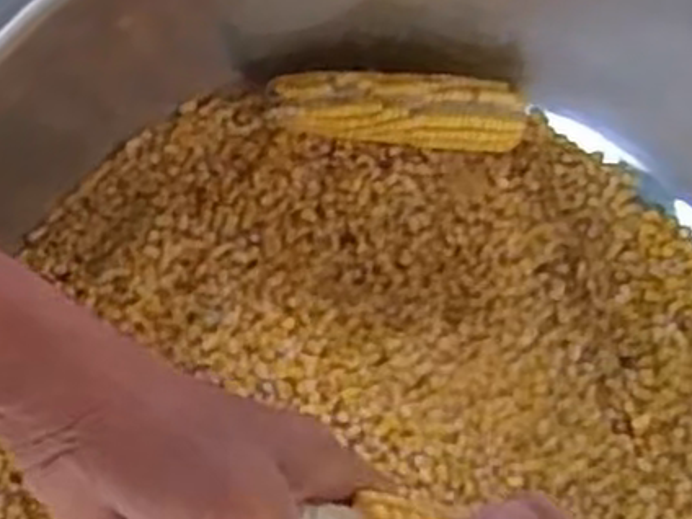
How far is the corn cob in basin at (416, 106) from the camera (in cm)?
79.7
